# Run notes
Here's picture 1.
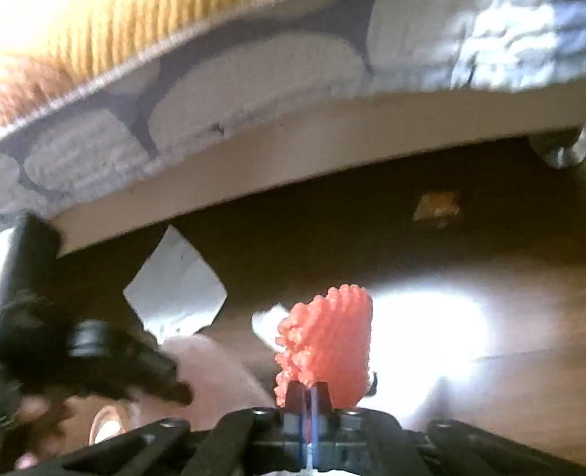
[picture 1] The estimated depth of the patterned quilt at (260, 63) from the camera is 0.200 m.
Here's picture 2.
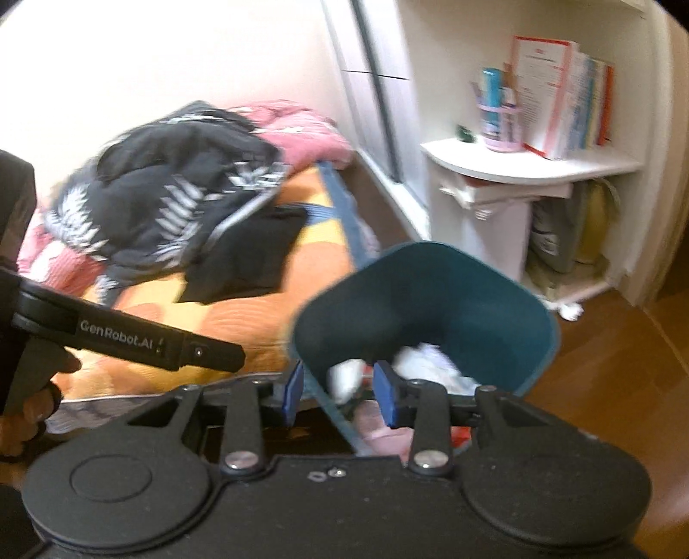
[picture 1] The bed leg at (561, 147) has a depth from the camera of 0.385 m.
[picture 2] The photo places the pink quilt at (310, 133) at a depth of 0.806 m.
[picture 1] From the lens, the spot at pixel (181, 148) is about 0.256 m away.
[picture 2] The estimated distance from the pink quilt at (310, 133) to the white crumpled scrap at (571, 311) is 0.886 m.
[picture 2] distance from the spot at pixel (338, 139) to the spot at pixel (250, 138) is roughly 0.375 m
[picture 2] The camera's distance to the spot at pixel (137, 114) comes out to 1.320 m.
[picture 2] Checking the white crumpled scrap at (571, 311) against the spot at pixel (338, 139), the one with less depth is the white crumpled scrap at (571, 311).
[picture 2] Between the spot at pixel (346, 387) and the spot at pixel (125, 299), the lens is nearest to the spot at pixel (346, 387).
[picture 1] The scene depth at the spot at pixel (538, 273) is 0.373 m.
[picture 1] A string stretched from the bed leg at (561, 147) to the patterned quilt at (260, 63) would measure 0.360 m.
